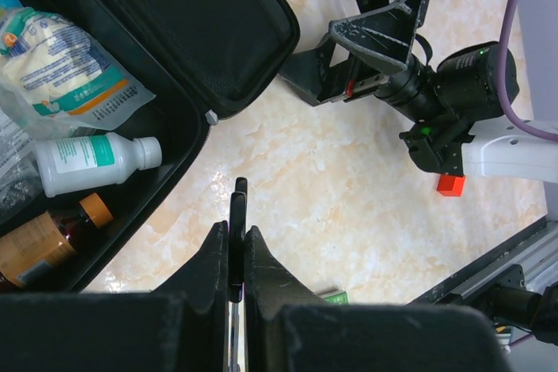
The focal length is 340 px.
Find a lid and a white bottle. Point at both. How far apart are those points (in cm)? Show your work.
Lid: pixel (93, 206), depth ~ 27.1 cm
White bottle: pixel (84, 162), depth ~ 26.9 cm
Offset in the image plane ~ 3.5 cm
Depth offset = 27.1 - 26.9 = 0.2 cm
Straight-line distance = sqrt(offset in the image plane**2 + depth offset**2) = sqrt(3.5**2 + 0.2**2) = 3.5 cm
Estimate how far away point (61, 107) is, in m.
0.268
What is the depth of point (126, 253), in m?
0.336
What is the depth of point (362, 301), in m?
0.477
